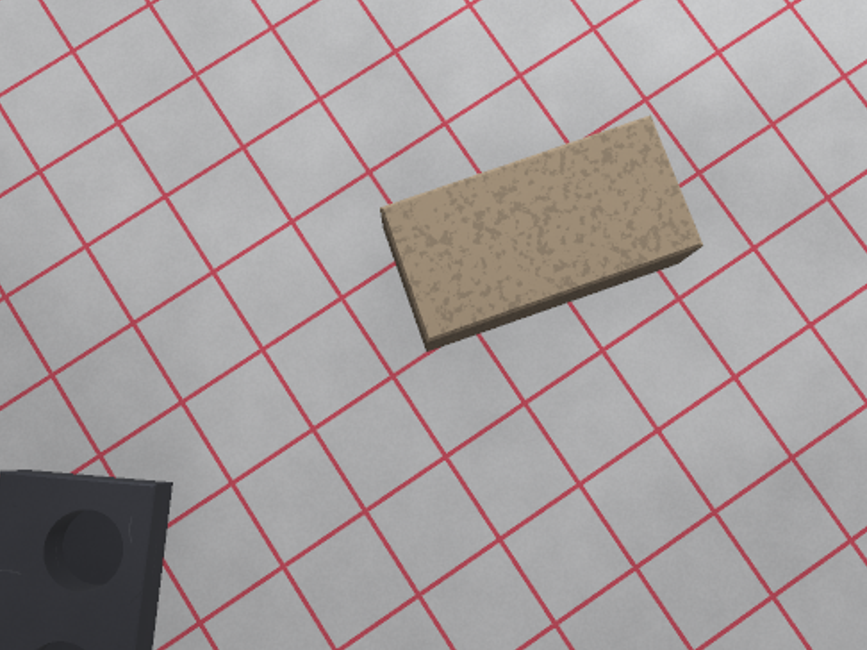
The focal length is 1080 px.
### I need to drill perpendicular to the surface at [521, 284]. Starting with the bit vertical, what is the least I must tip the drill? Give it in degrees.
0

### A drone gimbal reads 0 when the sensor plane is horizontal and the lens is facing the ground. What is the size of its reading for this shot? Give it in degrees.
7

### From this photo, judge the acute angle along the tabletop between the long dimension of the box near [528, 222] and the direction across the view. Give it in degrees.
19

